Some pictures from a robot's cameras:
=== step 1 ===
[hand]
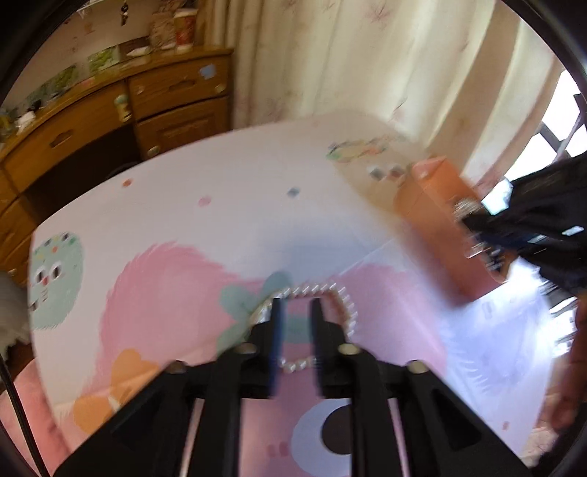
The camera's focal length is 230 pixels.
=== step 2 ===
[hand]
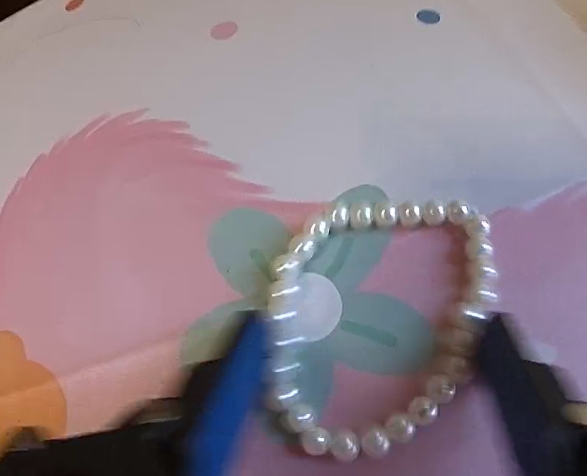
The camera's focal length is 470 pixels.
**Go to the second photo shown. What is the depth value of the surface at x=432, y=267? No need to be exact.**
5 in

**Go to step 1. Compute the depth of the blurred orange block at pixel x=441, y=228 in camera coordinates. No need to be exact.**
8 in

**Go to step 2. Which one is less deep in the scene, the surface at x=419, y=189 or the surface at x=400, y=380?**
the surface at x=400, y=380

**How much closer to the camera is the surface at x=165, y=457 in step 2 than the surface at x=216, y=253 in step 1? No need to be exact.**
4 in

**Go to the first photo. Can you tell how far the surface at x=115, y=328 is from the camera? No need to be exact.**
5 in

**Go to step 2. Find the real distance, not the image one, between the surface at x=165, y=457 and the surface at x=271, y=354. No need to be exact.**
2 in

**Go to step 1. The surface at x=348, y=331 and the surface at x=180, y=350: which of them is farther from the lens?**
the surface at x=348, y=331

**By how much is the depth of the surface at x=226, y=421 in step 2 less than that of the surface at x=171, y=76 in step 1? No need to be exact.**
14 in

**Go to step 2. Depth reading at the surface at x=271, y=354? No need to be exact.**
5 in

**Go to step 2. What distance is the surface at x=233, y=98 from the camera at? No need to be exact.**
7 in

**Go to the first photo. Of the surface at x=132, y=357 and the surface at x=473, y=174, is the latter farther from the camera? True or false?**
true

